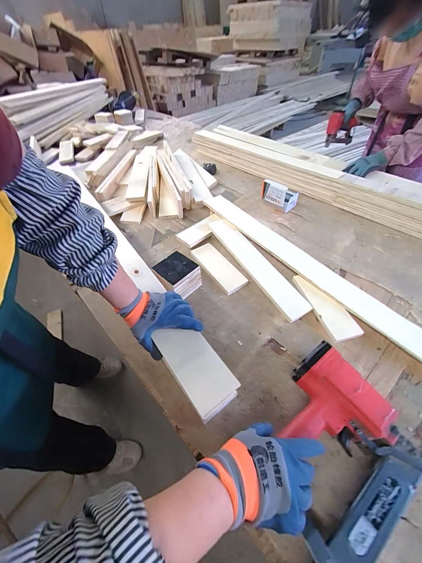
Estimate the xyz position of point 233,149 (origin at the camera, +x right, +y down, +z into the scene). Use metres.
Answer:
(0.104, -0.616, 1.060)

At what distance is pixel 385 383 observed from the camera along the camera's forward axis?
44.9 cm

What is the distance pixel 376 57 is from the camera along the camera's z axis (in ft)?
2.758

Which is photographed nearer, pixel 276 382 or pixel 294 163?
pixel 276 382

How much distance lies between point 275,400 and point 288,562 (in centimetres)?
20.0

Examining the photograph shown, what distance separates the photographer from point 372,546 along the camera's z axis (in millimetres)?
286

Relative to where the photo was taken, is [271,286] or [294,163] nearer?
[271,286]

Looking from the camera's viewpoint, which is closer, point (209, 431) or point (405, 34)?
point (209, 431)

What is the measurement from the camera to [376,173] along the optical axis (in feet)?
2.966

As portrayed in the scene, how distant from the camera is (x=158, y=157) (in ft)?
3.442

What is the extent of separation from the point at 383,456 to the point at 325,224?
0.656 metres

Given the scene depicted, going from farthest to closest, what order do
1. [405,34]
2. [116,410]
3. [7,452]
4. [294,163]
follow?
[116,410] → [294,163] → [405,34] → [7,452]

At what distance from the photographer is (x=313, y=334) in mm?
519

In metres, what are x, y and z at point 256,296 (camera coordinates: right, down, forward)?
(0.122, 0.040, 0.601)

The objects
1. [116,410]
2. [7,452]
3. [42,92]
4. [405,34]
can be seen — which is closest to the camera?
[7,452]

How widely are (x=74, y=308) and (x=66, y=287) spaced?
0.485 feet

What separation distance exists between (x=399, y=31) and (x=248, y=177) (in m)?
0.584

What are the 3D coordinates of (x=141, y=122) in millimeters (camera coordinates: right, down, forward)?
(-547, -1242, 1770)

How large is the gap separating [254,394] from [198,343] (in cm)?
15.2

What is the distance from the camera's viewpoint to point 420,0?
51.5cm

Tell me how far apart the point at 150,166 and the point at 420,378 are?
3.720 ft

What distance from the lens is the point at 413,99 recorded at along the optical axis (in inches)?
30.26

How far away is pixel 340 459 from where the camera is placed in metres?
0.374
